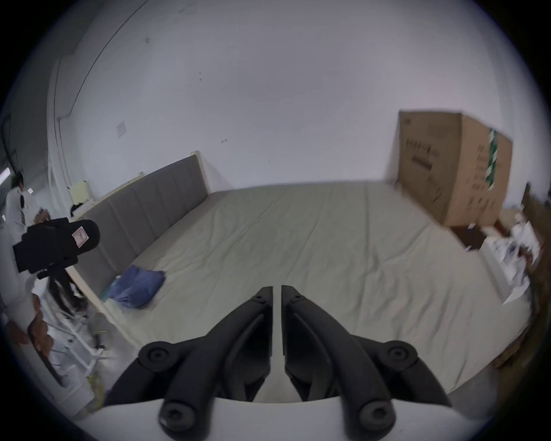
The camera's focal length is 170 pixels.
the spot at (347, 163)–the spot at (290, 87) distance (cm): 63
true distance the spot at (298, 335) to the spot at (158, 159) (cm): 184
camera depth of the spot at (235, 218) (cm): 85
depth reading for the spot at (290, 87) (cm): 83
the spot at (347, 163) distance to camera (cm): 102
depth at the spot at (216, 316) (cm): 38
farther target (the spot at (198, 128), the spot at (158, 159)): spot at (158, 159)
